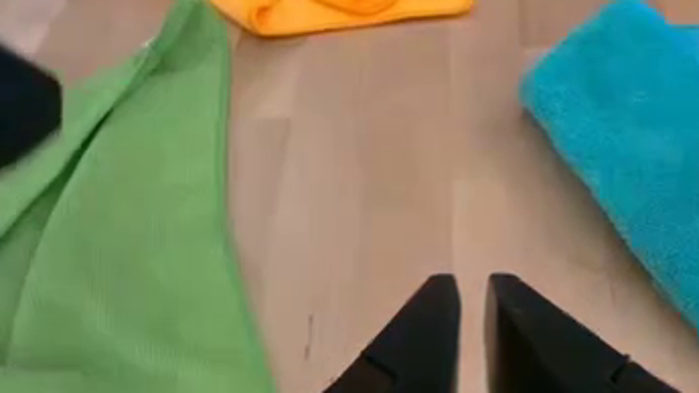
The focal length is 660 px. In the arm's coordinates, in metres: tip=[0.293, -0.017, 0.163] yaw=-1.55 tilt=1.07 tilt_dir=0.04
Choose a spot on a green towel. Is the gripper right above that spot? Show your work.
Green towel: pixel (25, 304)
Spot straight below the gripper: below the image
Gap right in the image ≈ -0.196 m
Gap up in the image ≈ 0.105 m
Image right, in the arm's axes = (cos(yaw), sin(yaw)) = (cos(-1.55), sin(-1.55)) = (0.021, -1.000)
Image up, in the arm's axes = (-sin(yaw), cos(yaw)) = (1.000, 0.021)
Move = gap right × image right + gap up × image up = -0.196 × (0.021, -1.000) + 0.105 × (1.000, 0.021) = (0.101, 0.198) m
Target = tip + move = (0.293, -0.017) + (0.101, 0.198) = (0.394, 0.181) m
Distance to move = √(0.101² + 0.198²) = 0.222 m
Lined up (within 0.02 m)? 0.222 ≥ 0.02, so no
